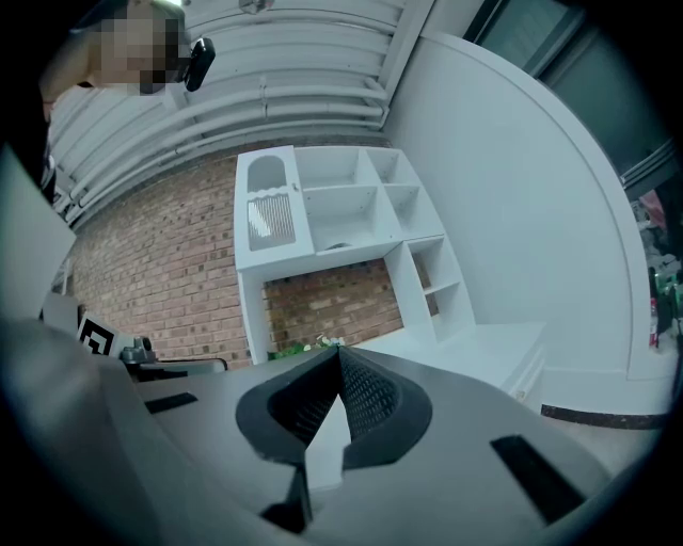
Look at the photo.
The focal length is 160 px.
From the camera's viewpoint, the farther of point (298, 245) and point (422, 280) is point (422, 280).
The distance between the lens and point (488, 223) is 28.3 inches.
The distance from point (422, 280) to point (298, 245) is 30.1 inches.
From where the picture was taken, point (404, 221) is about 39.0 inches away.
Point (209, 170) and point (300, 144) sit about 31.0 inches from each other.
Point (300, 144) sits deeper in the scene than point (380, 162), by 8.5 inches.
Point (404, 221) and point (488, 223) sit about 20.1 inches from each other.
